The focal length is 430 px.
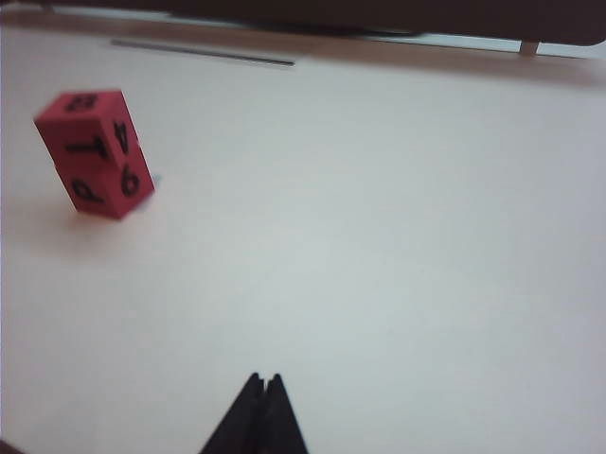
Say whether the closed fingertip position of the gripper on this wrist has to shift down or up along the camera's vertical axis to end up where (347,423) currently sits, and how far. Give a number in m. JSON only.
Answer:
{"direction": "down", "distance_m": 0.072}

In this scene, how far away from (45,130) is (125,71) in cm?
38.9

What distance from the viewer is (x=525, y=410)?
0.241m

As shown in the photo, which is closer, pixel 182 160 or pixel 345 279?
pixel 345 279

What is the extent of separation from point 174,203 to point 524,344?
306 millimetres

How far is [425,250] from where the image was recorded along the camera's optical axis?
1.119 feet

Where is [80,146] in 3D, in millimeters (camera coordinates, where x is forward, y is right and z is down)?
(336, -177, -62)

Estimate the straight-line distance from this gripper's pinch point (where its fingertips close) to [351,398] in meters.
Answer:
0.170

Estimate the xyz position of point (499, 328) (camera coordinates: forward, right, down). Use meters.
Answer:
(0.283, 0.125, 0.067)

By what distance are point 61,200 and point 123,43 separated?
0.476m

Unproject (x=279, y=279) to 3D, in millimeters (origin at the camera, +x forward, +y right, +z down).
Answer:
(323, -22, 41)

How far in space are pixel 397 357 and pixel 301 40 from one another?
0.622 metres

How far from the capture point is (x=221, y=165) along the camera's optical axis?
45.0 centimetres

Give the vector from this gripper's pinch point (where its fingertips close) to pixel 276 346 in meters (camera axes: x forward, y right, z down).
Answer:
(0.183, -0.011, 0.041)

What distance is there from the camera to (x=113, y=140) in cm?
34.4

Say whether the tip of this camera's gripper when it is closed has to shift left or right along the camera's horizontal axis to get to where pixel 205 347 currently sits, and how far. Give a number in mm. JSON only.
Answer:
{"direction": "left", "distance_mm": 58}

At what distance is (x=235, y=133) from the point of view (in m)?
0.501

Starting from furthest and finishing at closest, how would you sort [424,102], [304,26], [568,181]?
[304,26] → [424,102] → [568,181]

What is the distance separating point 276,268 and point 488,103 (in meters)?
0.362

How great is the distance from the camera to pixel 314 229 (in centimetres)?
36.6

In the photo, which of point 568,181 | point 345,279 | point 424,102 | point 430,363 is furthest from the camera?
point 424,102

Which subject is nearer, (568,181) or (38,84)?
(568,181)

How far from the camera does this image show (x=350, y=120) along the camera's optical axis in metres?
0.512

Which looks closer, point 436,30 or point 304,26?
point 436,30

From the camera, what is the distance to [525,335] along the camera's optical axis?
278 millimetres

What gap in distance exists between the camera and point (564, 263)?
0.324 metres

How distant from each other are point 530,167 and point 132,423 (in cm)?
39.9
